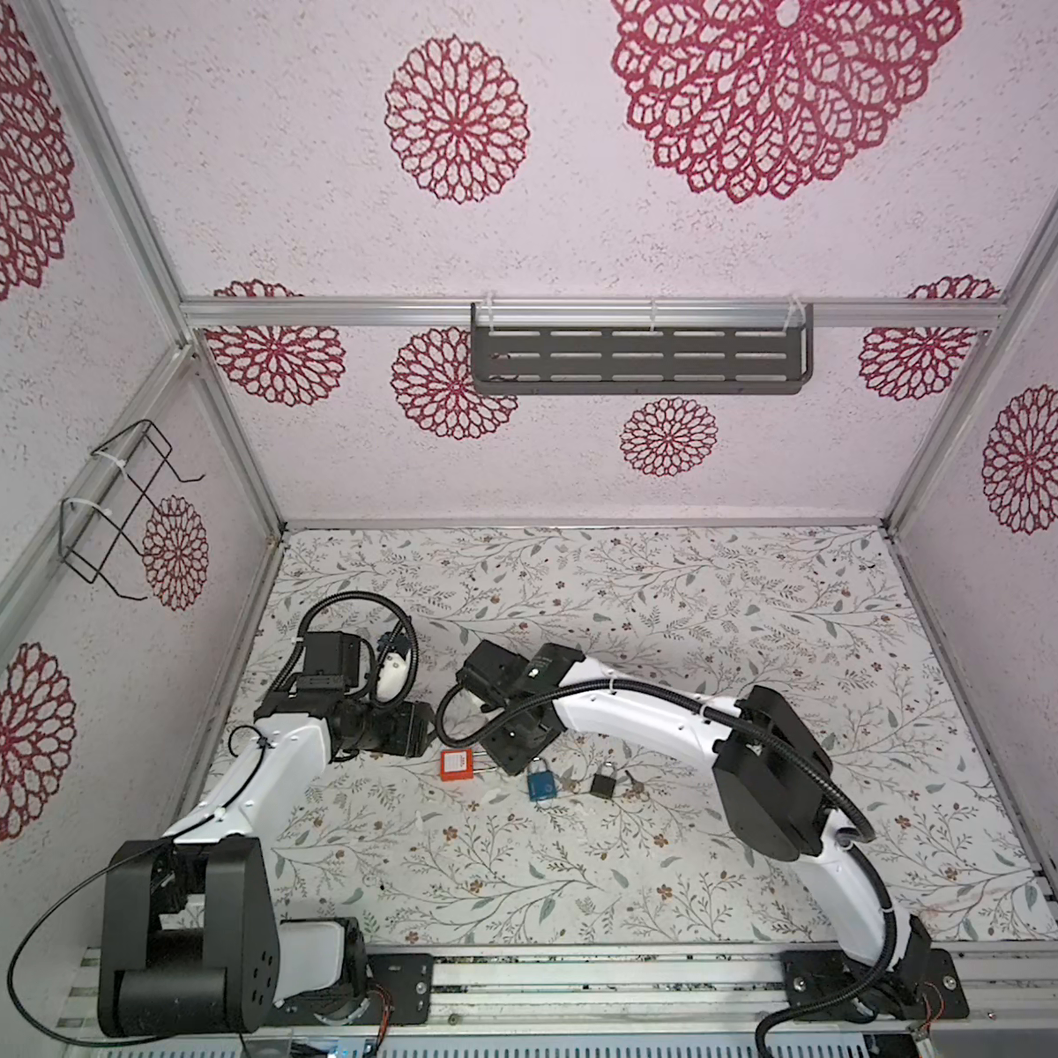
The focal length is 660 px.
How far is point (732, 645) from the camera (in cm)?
107.1
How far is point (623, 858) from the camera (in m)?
0.86
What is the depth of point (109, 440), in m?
0.81
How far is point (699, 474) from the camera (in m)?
1.21
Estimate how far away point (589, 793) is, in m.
0.90
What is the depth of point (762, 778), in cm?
52.6
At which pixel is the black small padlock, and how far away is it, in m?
(605, 787), 0.915 m
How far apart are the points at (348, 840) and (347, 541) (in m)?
0.55
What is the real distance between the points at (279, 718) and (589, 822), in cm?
45.2
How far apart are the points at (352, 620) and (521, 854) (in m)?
0.48
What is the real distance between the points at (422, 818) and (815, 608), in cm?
71.9
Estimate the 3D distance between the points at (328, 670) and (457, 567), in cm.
49.3
